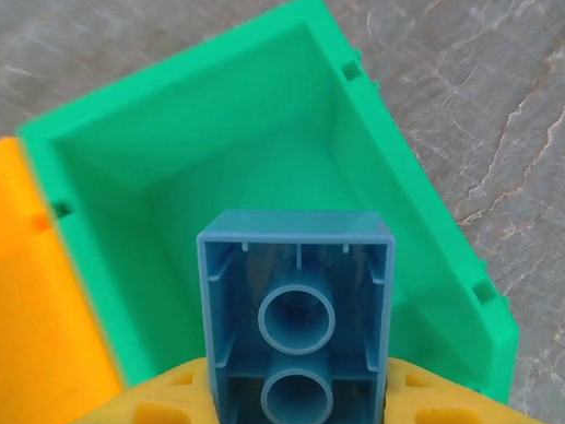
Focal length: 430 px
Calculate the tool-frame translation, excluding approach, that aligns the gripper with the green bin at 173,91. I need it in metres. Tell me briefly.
Shift 0.050 metres left and 0.047 metres up.
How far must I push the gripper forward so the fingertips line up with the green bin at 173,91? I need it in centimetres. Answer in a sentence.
The along-axis distance from the fingertips to the green bin at 173,91 works out to 9.3 centimetres.
